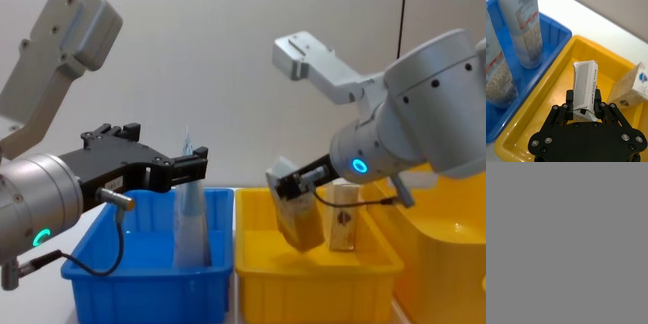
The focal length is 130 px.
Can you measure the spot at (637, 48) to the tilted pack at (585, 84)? Estimated: 28.5 cm.
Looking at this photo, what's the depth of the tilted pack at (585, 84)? About 16.5 cm from the camera.
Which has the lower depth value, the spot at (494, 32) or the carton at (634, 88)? The spot at (494, 32) sits closer.
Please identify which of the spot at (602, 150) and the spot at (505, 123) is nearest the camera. That would be the spot at (602, 150).
